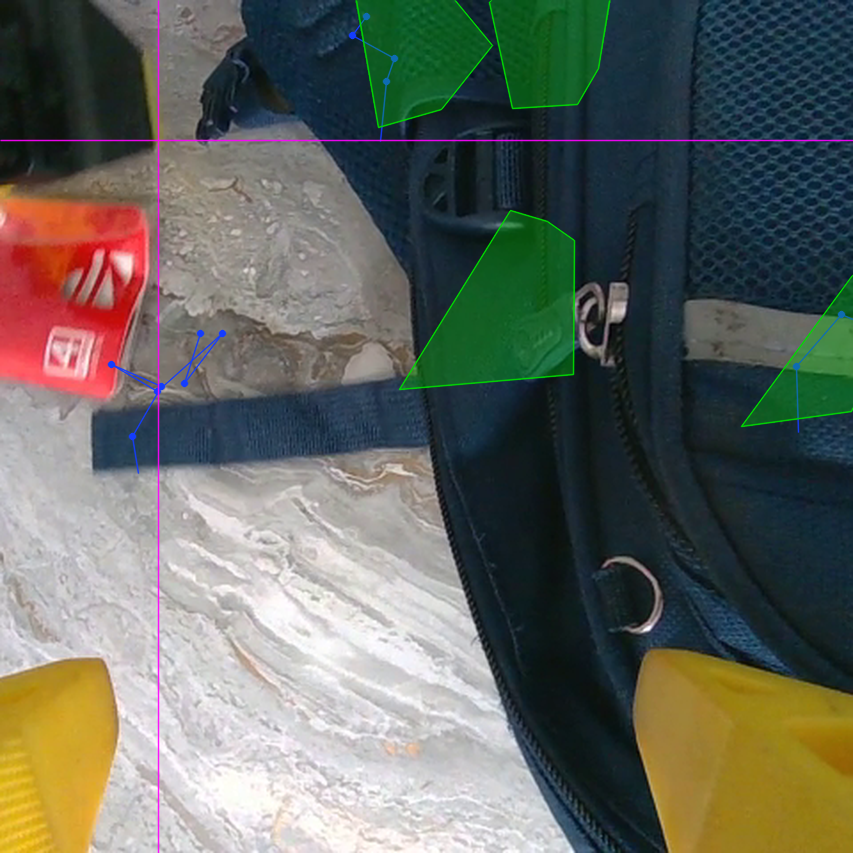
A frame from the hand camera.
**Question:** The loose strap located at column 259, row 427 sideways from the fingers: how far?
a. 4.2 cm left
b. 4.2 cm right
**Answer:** a

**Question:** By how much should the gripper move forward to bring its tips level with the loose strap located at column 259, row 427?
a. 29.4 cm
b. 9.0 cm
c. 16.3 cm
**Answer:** c

